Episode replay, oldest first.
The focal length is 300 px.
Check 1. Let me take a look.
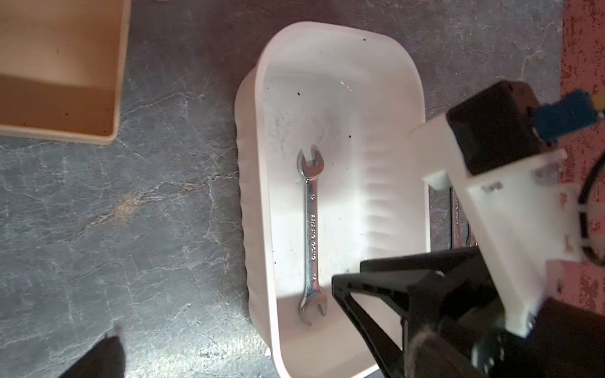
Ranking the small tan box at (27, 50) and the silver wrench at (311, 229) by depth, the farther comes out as the silver wrench.
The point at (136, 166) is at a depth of 7.9in.
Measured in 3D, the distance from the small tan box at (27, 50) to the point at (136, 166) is 3.4in.
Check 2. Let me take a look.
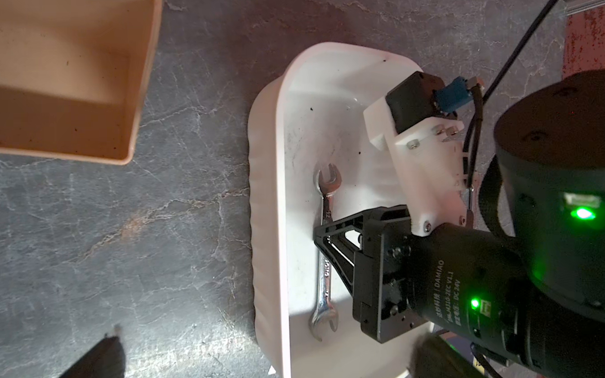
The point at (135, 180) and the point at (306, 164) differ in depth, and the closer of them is the point at (135, 180).
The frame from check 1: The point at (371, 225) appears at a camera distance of 12.8in.
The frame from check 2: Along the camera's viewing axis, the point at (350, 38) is 11.6in out.
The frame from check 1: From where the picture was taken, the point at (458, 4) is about 16.4in away.
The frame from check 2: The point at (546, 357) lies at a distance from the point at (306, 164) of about 7.3in.
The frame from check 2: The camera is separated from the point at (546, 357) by 5.5in.
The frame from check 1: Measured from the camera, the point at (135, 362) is 8.2in away.
